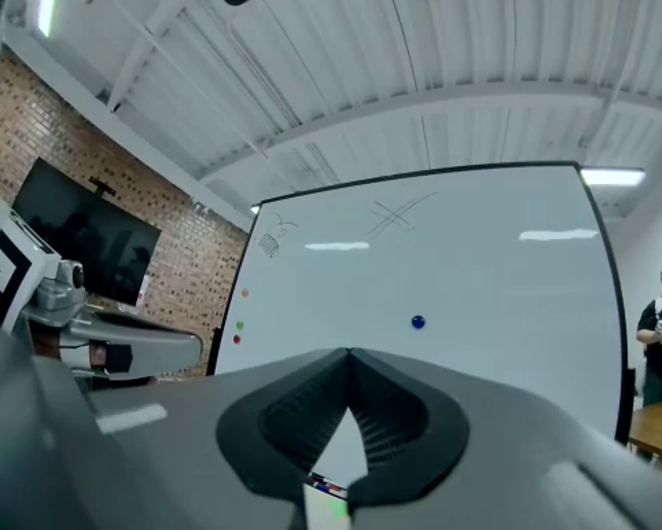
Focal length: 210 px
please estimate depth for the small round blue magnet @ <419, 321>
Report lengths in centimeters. Roughly 43.9 cm
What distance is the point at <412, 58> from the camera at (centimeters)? Roughly 96.0 cm
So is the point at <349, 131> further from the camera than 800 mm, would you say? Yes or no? Yes
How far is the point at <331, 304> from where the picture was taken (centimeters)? Roughly 56.2 cm
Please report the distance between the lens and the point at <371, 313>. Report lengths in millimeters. Roughly 502 mm
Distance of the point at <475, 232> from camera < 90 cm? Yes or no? Yes
